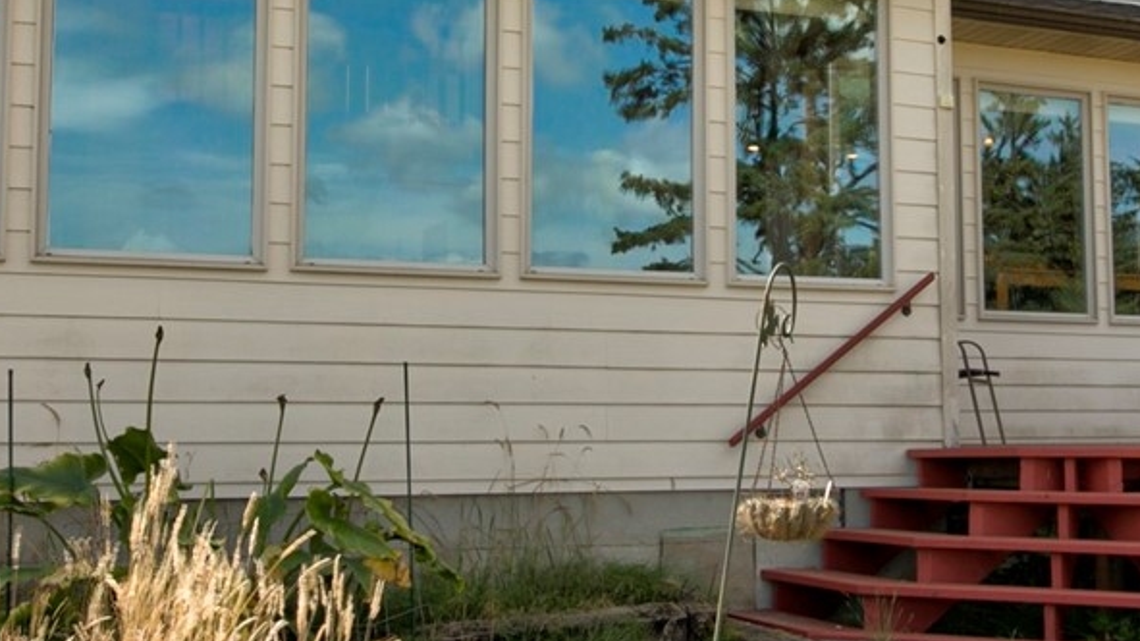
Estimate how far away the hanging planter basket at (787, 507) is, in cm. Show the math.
Endpoints: (733, 512), (842, 512)
True span ≈ 34.2 cm
Span in pixels = 842 − 733 = 109 px
Focal length ≈ 1690 px
Depth = focal length × true span ÷ span in pixels = 1690 × 34.2 ÷ 109 = 530.3 cm
